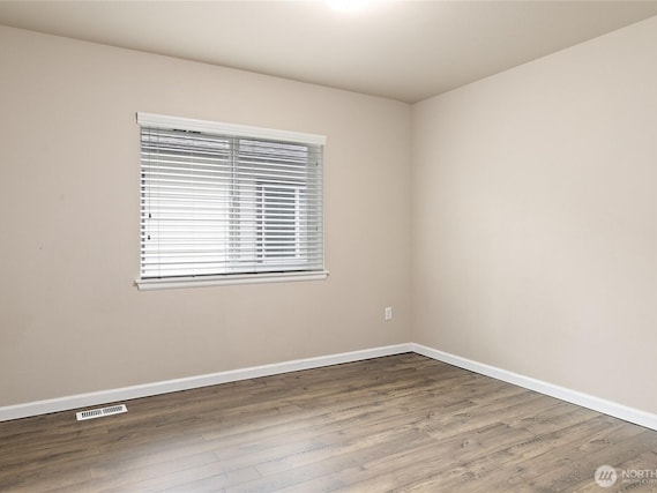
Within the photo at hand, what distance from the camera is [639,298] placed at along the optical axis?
114 inches

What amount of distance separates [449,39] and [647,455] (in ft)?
9.15

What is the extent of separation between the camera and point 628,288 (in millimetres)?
2957

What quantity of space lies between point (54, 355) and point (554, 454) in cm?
318

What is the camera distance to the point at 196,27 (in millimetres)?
2986

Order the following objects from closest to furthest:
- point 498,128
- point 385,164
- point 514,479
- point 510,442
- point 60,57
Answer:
1. point 514,479
2. point 510,442
3. point 60,57
4. point 498,128
5. point 385,164

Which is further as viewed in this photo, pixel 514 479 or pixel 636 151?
pixel 636 151

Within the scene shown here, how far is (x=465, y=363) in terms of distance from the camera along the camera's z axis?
4.15m

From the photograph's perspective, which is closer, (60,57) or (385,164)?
(60,57)

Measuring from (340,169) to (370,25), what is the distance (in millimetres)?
1508

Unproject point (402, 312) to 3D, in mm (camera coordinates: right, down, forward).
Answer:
(758, 674, 4722)

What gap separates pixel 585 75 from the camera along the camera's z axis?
3.17 m

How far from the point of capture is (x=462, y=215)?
420 centimetres

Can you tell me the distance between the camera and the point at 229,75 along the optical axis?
374cm

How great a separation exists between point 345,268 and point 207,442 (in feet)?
6.92

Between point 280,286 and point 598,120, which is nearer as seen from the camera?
point 598,120

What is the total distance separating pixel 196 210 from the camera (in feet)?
11.9

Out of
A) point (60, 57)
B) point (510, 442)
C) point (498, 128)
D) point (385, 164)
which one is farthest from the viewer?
point (385, 164)

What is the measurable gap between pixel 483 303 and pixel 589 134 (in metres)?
1.58

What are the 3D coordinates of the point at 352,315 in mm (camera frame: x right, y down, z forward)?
(231, 660, 4393)

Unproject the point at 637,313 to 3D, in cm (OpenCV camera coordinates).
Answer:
(196, 42, 291)

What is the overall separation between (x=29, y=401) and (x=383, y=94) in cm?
378

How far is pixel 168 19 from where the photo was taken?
2.88 metres
